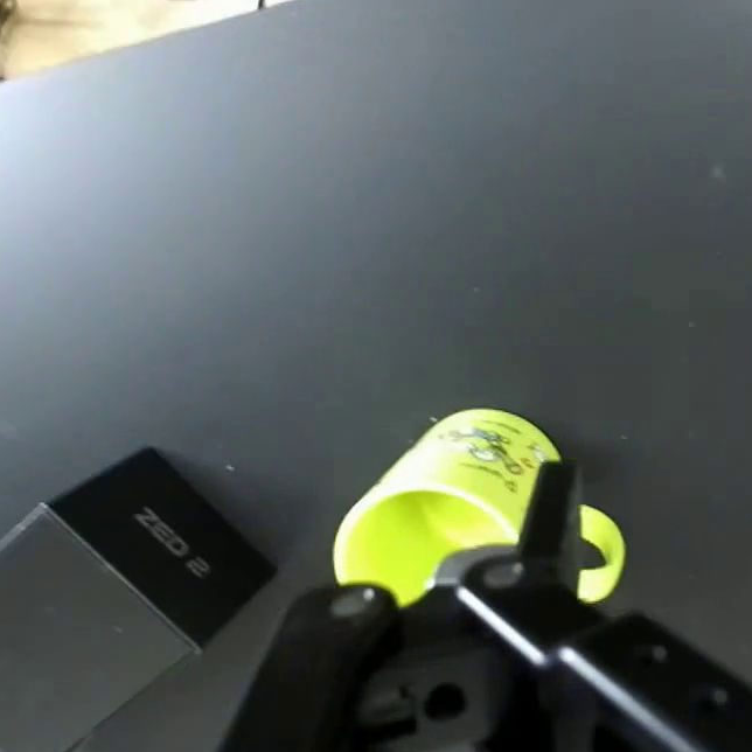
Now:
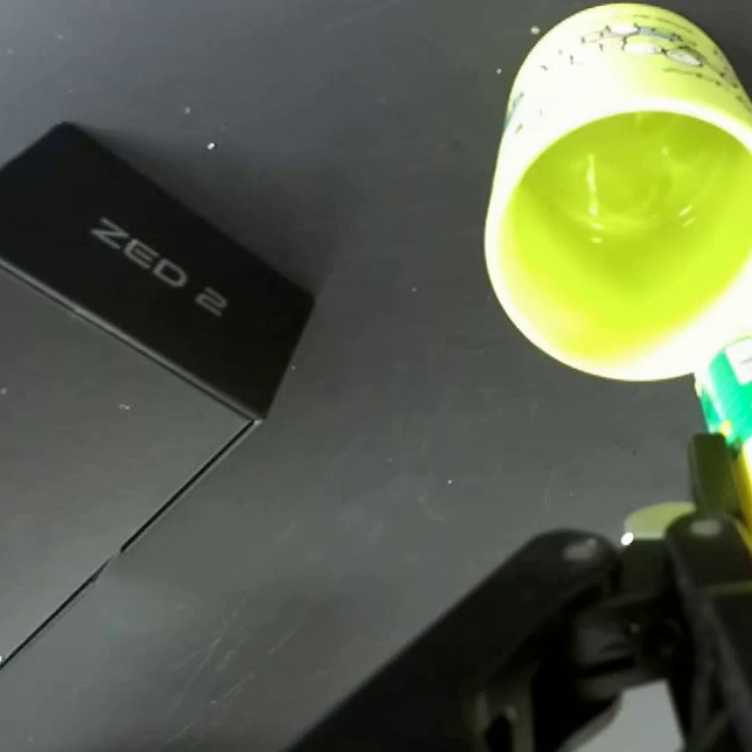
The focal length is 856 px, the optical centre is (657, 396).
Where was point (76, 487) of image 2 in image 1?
[75, 682]
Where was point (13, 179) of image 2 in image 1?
[100, 481]
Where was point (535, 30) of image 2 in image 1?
[433, 419]
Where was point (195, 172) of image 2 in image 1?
[218, 481]
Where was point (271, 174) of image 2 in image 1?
[263, 488]
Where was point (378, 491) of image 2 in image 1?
hidden
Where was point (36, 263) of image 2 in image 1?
[93, 534]
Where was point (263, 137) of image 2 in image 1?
[262, 465]
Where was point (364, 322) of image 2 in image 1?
[308, 592]
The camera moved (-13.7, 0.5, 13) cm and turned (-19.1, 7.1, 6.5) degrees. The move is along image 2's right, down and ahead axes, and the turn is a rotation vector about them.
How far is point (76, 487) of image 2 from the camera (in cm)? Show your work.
In image 1: (75, 682)
Lens distortion: small
With the camera's turn undone = (75, 682) rotated by (19.1, -7.1, -6.5) degrees = (-25, 470)
Shift in x = -25 - 76 = -101 px
Pixels from centre = -25 - 657 = -682 px
Depth = (focal length * move right - pixels from centre * move ahead) / shift = (856 * (-13.7) - (-682) * 13) / (-101) = (-11727.2 - (-8866)) / (-101) = -2861.2 / (-101) = 28.3 cm
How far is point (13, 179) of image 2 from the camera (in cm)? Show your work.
In image 1: (100, 481)
Lens distortion: small
With the camera's turn undone = (100, 481) rotated by (19.1, -7.1, -6.5) degrees = (-74, 263)
Shift in x = -74 - 13 = -87 px
Pixels from centre = -74 - 657 = -731 px
Depth = (focal length * move right - pixels from centre * move ahead) / shift = (856 * (-13.7) - (-731) * 13) / (-87) = (-11727.2 - (-9503)) / (-87) = -2224.2 / (-87) = 25.6 cm
